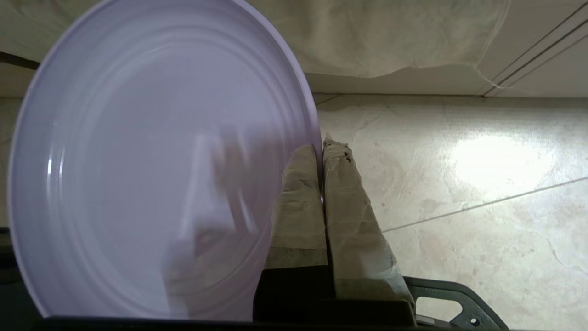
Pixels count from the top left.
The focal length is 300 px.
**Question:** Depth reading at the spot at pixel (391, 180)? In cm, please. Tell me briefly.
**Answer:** Estimated at 64.6 centimeters.

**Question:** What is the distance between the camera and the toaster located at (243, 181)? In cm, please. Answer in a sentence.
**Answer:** I'd need a view that shows the toaster, and this one doesn't.

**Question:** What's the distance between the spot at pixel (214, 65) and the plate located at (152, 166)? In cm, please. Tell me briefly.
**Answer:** About 7.3 centimeters.

